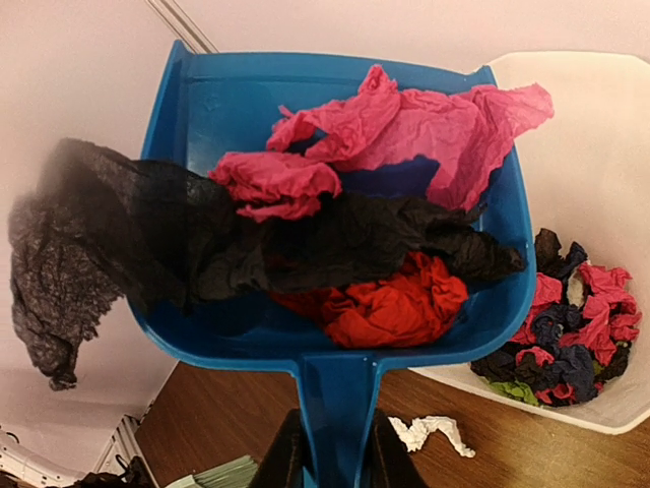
Operator: How far is the spot at pixel (600,246) from me, looking through this camera in inches? A rough figure will do.
Robot: 10 inches
Operator: Between the spot at pixel (226,167) and the spot at pixel (569,124), what's the distance in inches? A rough figure will do.
Robot: 9 inches
Operator: Tell me how far it is between the spot at pixel (351,94) and the spot at pixel (600,246). Give it in inches. A rough figure will do.
Robot: 11 inches
Operator: How far would I have to move to get from the spot at pixel (410,278) to the spot at pixel (318,74) in a straight line in inches? A rough figure will do.
Robot: 3 inches
Operator: what's the gap in depth from the spot at pixel (410,278) to the spot at pixel (318,74)
Give it in inches. A rough figure will do.
Robot: 1 inch
Operator: If I'm looking through this camera, how far away is the spot at pixel (569,124) in inches? A rough figure will do.
Robot: 8 inches
